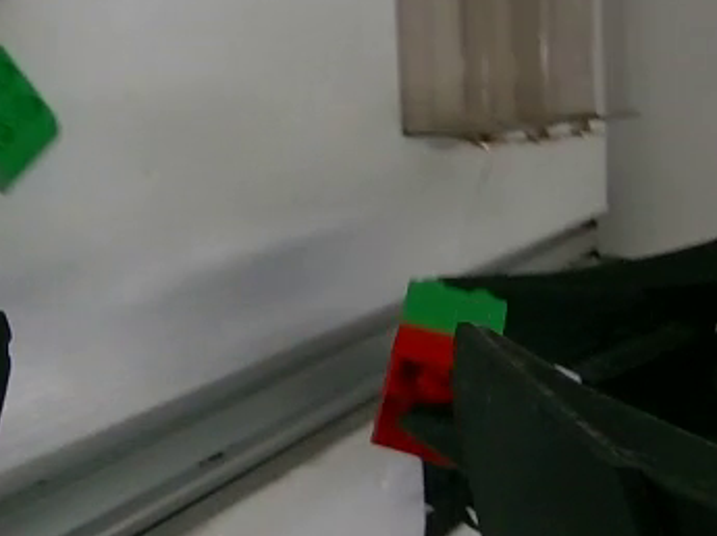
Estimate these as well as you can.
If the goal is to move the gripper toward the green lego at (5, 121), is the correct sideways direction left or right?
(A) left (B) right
A
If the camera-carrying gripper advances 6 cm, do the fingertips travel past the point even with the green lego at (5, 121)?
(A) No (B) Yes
A
